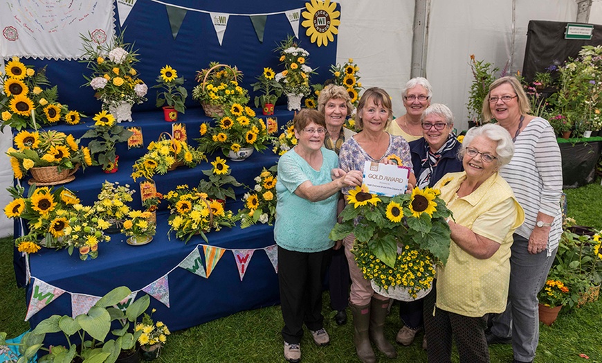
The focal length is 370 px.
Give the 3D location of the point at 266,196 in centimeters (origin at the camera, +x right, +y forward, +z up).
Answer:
(-27, 293, -12)

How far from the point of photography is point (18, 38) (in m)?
2.93

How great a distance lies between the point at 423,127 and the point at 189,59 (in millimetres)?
2469

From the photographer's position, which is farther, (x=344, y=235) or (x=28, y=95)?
(x=28, y=95)

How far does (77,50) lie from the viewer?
124 inches

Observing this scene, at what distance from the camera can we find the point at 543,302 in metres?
2.87

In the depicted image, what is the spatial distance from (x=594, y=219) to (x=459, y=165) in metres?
3.83

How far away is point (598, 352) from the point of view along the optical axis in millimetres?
2590

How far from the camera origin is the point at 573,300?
9.52 ft

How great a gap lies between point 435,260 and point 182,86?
278 centimetres

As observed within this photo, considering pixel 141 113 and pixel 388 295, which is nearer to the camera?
pixel 388 295

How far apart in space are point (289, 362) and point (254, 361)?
0.23 meters

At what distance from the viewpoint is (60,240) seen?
2.35m

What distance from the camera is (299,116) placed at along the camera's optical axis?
7.02ft

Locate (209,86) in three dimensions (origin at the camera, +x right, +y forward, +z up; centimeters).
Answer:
(-79, 321, 81)

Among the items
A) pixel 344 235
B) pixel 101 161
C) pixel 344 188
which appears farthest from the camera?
pixel 101 161

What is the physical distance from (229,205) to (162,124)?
88cm

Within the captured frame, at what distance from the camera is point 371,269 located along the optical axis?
6.17 ft

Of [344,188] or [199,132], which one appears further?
[199,132]

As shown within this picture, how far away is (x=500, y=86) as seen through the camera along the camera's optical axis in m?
2.13

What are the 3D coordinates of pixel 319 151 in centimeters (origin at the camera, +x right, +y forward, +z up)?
(11, 227, 18)

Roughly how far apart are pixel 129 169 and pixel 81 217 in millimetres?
697

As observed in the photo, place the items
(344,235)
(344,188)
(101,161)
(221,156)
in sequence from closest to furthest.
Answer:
(344,235) → (344,188) → (101,161) → (221,156)
